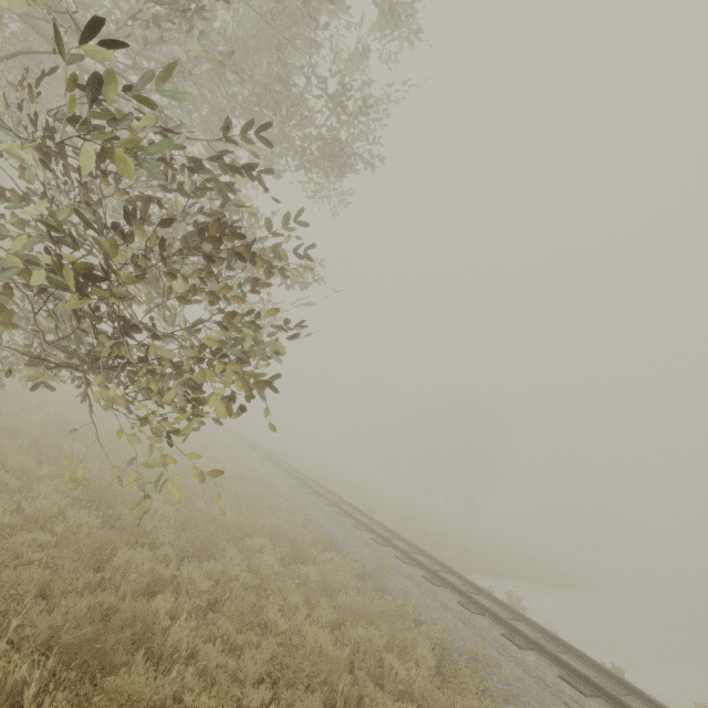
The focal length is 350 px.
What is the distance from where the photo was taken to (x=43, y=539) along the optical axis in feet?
16.5

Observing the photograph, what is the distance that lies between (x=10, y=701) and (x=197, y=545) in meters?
3.58

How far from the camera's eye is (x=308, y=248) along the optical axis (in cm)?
445

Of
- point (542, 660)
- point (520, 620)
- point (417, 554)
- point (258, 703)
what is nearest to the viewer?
point (258, 703)

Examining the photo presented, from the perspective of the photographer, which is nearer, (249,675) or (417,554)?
(249,675)

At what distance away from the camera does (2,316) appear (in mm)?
3162

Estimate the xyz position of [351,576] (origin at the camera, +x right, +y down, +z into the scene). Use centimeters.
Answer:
(-7, 552, 877)

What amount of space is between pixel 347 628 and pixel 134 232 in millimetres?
6674

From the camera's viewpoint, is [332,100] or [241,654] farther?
[332,100]

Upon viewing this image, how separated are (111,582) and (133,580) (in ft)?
0.90

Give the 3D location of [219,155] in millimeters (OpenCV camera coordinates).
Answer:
(-1187, -1753, 3125)

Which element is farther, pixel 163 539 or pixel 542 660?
pixel 542 660

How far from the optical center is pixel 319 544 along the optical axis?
9781mm

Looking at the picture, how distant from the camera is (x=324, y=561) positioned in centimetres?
932

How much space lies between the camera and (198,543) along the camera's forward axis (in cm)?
673

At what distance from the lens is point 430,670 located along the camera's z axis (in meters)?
6.13

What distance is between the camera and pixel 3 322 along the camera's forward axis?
3.19m

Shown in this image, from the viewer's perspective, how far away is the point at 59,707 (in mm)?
2670

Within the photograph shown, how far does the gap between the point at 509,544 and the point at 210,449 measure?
31.0 metres

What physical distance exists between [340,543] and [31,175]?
427 inches

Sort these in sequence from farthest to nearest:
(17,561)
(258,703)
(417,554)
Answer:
(417,554) → (17,561) → (258,703)

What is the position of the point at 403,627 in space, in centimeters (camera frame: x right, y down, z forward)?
(93, 519, 671)
